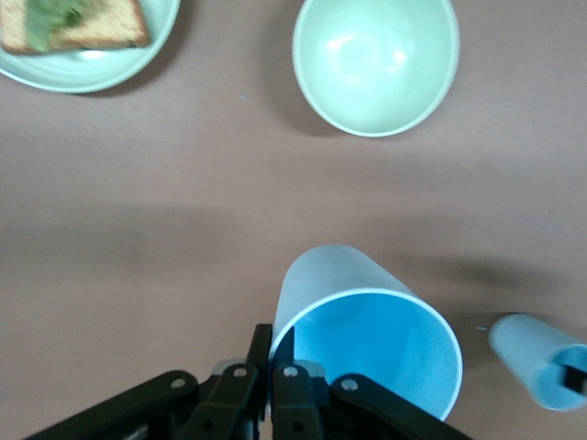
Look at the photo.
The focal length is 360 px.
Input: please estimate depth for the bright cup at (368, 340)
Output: 20.5 centimeters
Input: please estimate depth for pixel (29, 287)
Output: 36.1 centimeters
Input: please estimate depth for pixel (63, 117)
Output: 32.6 centimeters
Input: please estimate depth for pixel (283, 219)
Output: 36.8 centimeters
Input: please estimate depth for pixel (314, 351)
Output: 21.1 centimeters
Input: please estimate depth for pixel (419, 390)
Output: 15.4 centimeters
